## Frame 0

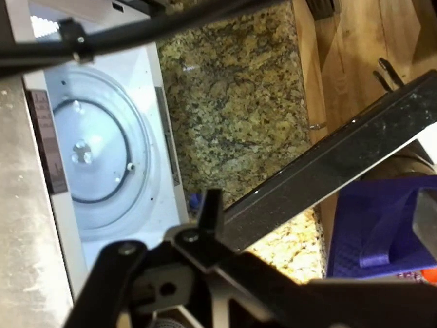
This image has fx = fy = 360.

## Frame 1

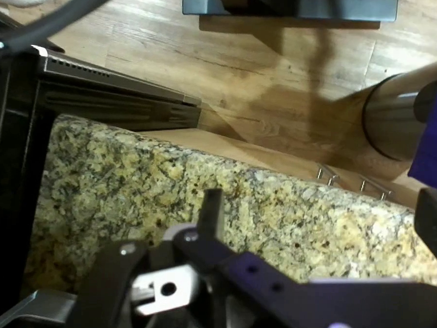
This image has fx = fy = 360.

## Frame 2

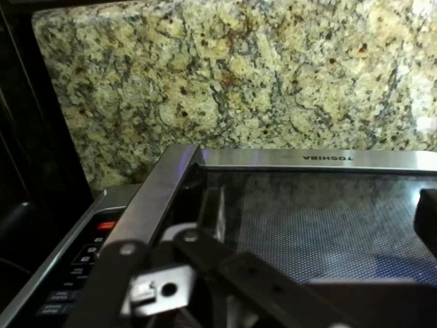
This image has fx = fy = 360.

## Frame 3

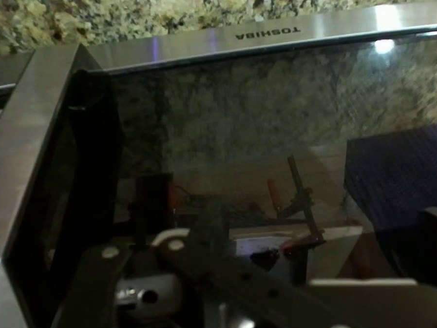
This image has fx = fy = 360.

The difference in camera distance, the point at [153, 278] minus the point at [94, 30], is -0.207 meters.
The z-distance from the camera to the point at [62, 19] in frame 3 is 0.309 meters.
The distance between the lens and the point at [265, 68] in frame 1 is 1.214 meters.
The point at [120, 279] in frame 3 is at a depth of 0.097 meters.
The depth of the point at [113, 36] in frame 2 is 0.382 meters.
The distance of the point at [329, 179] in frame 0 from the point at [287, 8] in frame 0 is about 0.368 meters.
